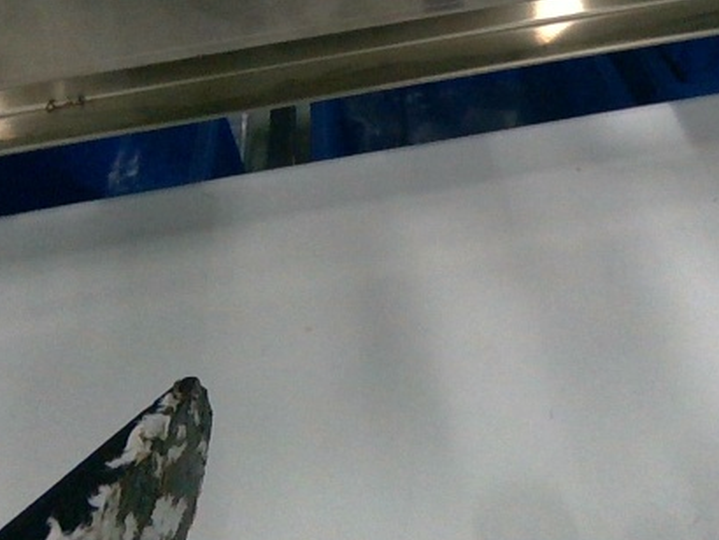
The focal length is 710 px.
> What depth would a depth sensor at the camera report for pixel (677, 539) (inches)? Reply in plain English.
Pixel (677, 539) sits about 10.1 inches away.
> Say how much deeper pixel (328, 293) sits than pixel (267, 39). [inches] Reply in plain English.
Pixel (328, 293) is 2.6 inches farther back.
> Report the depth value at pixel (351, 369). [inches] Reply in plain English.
The camera is 12.6 inches from pixel (351, 369).
